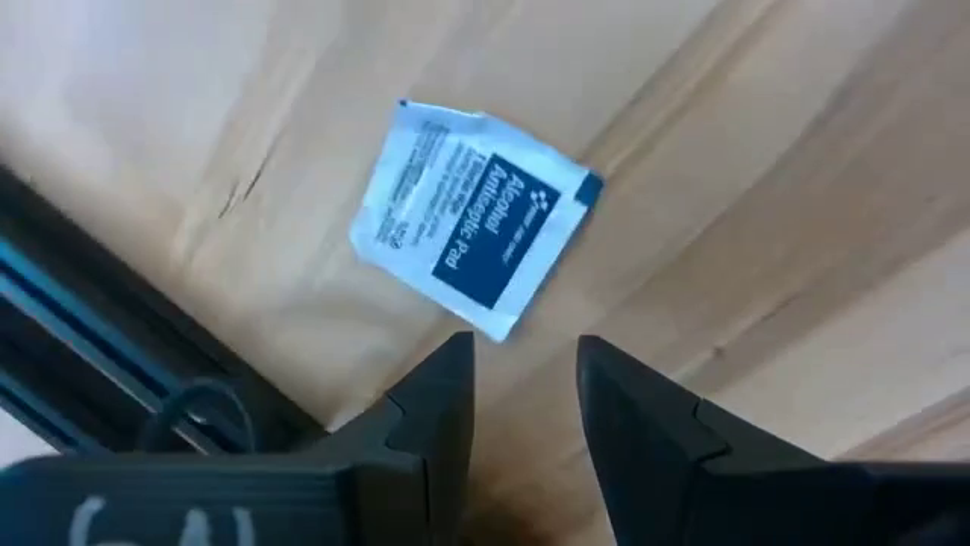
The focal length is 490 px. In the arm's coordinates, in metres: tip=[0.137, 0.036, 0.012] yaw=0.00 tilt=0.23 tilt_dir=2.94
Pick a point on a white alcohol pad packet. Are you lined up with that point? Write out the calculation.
White alcohol pad packet: pixel (479, 199)
Spot straight below the gripper: (544, 328)
Error right in the image ≈ -0.017 m
Error up in the image ≈ 0.034 m
Image right, in the arm's axes = (cos(yaw), sin(yaw)) = (cos(0.00), sin(0.00)) = (1.000, 0.000)
Image up, in the arm's axes = (-sin(yaw), cos(yaw)) = (0.000, 1.000)
Move = error right × image right + error up × image up = -0.017 × (1.000, 0.000) + 0.034 × (0.000, 1.000) = (-0.017, 0.034) m
Target = tip + move = (0.137, 0.036) + (-0.017, 0.034) = (0.120, 0.070) m
Length of the move = √((-0.017)² + 0.034²) = 0.038 m
Lined up (within 0.02 m)? 0.038 ≥ 0.02, so no
